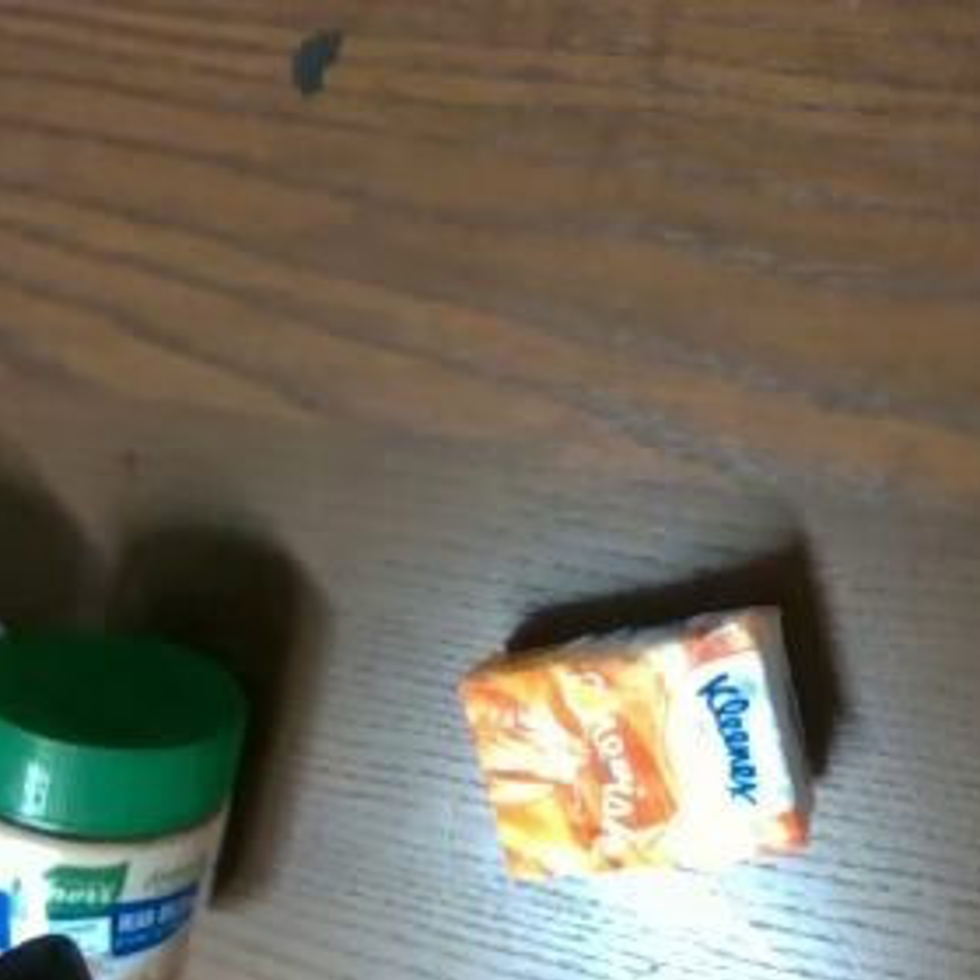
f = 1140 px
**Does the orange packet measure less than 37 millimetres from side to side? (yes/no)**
No

